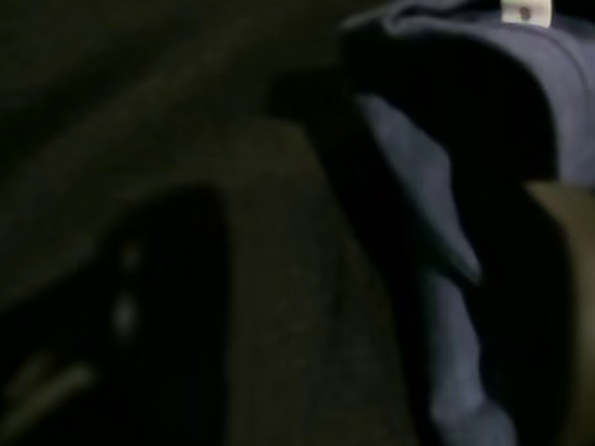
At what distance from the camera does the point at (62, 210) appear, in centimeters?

That's 21.6 centimeters.

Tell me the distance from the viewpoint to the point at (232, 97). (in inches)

Maybe 9.3 inches.

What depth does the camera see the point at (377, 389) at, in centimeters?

Roughly 20.1 centimeters from the viewpoint.

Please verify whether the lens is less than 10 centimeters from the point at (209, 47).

nope

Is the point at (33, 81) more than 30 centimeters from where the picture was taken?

nope

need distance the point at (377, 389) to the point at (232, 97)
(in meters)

That's roughly 0.089 meters.

